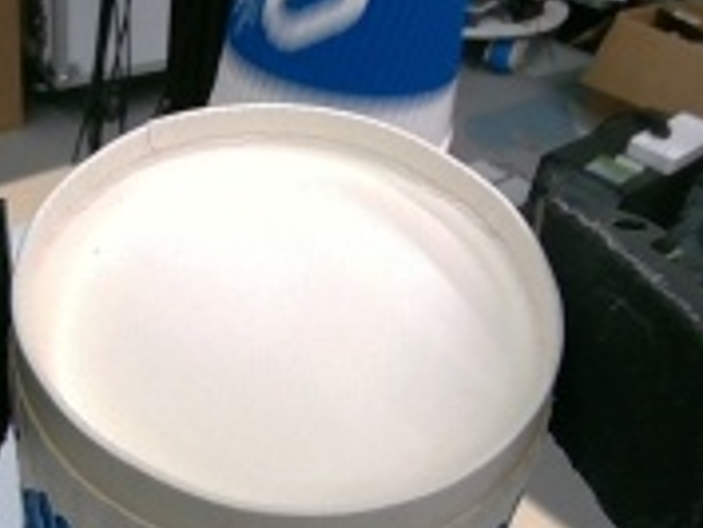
Pixel (641, 57) closer than 500 cm to the lens? True or false? -> True
camera to the cup at (276, 446) distance pls
Give it in cm. -> Around 8.2 cm
If I'm looking through this camera, how far away is pixel (287, 41)? Give it in cm. -> Around 24.1 cm
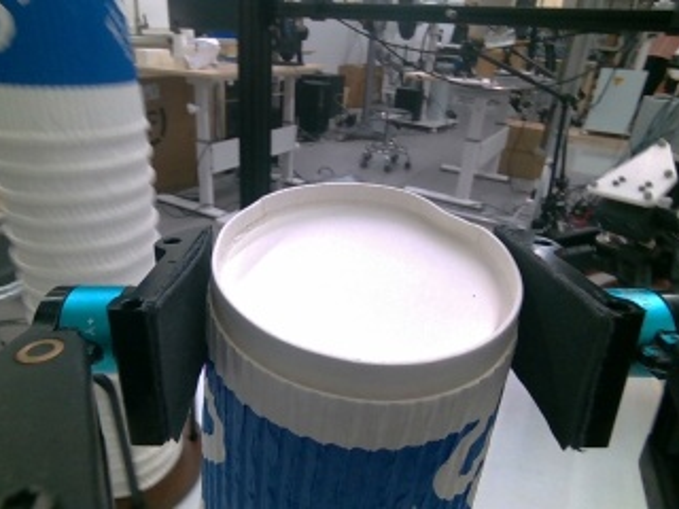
Pixel (153, 98) closer than 200 cm to the lens? True or false? -> False
camera to the cup at (359, 319) distance pls
Give it in cm. -> Around 8.1 cm
If I'm looking through this camera, how far away is pixel (667, 26)? Give it in cm. -> Around 92.4 cm
